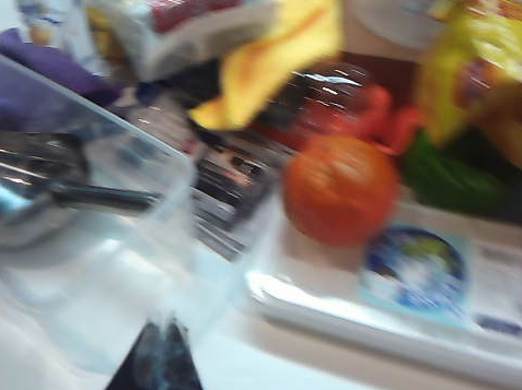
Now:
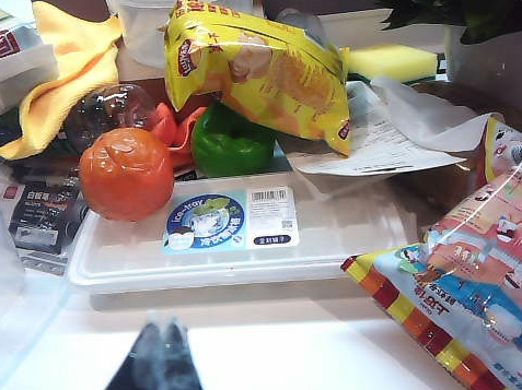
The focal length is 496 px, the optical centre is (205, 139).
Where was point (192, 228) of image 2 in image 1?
[397, 273]
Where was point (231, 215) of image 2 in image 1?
[450, 272]
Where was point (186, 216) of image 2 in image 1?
[391, 253]
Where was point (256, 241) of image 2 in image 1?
[480, 323]
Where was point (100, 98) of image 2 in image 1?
[317, 77]
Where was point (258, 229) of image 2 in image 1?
[484, 305]
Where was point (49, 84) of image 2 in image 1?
[260, 42]
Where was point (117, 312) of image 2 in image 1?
[290, 334]
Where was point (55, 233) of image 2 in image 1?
[231, 210]
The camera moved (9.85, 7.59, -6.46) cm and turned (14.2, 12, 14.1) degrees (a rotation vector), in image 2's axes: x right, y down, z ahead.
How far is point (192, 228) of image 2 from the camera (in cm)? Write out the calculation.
Match in image 1: (397, 273)
Lens distortion: small
Corrected for the turn = (397, 273) rotated by (-14.2, -12, -14.1) degrees = (339, 360)
Parallax in x = 339 - 192 = 147 px
Pixels from centre = 339 - 205 = 134 px
Depth = (focal length * move right - pixels from centre * move ahead) / parallax = (496 * 9.85 - 134 * (-6.46)) / 147 = (4885.6 - (-865.64)) / 147 = 5751.24 / 147 = 39.1 cm
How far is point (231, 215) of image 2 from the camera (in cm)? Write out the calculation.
Match in image 1: (450, 272)
Lens distortion: small
Corrected for the turn = (450, 272) rotated by (-14.2, -12, -14.1) degrees = (385, 343)
Parallax in x = 385 - 231 = 154 px
Pixels from centre = 385 - 205 = 180 px
Depth = (focal length * move right - pixels from centre * move ahead) / parallax = (496 * 9.85 - 180 * (-6.46)) / 154 = (4885.6 - (-1162.8)) / 154 = 6048.4 / 154 = 39.3 cm
